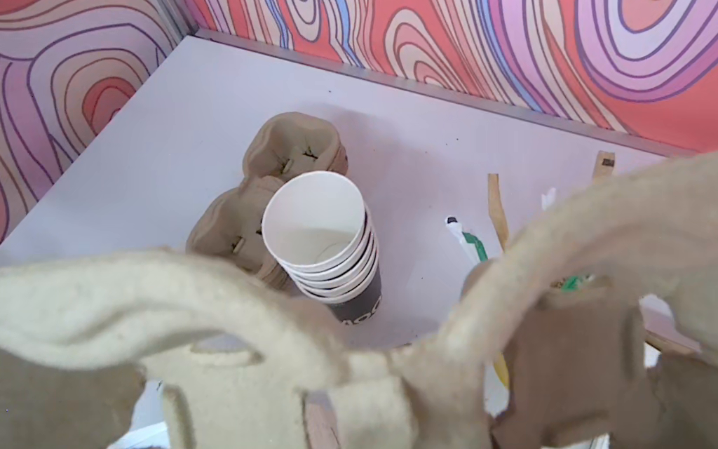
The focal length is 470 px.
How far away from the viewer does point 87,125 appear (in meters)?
0.81

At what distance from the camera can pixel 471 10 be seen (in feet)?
1.95

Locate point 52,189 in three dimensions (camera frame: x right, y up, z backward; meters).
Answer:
(-0.434, 0.052, -0.737)

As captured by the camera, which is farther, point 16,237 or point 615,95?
point 16,237

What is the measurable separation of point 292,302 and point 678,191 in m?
0.06

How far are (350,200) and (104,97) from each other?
0.59m

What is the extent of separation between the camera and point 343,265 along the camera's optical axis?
0.41m

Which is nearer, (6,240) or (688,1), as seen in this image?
(688,1)

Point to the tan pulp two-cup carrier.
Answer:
(18, 390)

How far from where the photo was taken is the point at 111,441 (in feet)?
0.44

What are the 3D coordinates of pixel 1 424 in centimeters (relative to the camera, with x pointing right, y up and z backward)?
(-7.5, -3.9, -11.3)

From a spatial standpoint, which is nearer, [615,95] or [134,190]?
[615,95]

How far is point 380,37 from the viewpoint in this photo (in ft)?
2.31

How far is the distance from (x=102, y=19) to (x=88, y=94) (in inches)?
4.36

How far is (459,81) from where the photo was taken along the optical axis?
697 mm

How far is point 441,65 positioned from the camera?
0.69 metres

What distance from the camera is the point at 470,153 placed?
0.63m

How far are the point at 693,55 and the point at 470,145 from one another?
11.28 inches
